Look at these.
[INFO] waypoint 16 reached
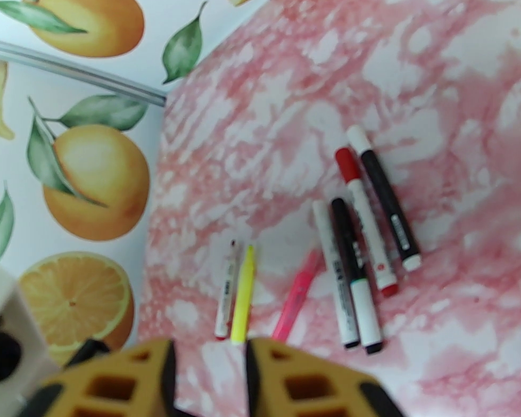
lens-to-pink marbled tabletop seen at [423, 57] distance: 27.5 cm
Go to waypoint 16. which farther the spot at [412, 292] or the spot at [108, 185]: the spot at [108, 185]
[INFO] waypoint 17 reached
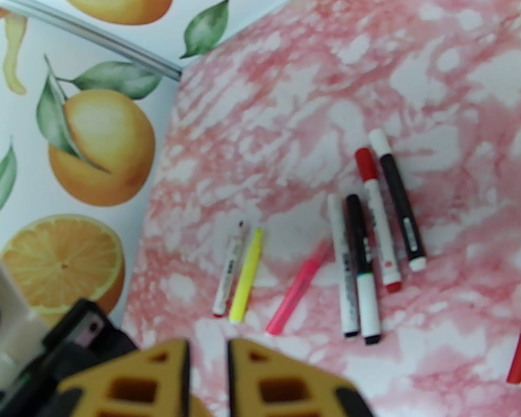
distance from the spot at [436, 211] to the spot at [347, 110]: 16.3 cm
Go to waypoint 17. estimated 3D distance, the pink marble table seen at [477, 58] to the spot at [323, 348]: 31.7 cm
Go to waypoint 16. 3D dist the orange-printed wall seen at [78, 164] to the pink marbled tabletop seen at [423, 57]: 72.7 cm
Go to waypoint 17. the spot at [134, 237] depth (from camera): 79.4 cm
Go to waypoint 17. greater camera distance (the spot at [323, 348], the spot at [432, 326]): the spot at [323, 348]
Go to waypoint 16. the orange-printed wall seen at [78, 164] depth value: 72.9 cm
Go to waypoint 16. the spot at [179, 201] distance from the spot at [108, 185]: 24.7 cm
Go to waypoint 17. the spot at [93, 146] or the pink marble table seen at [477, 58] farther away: the spot at [93, 146]
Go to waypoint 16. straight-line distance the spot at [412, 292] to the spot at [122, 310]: 67.7 cm
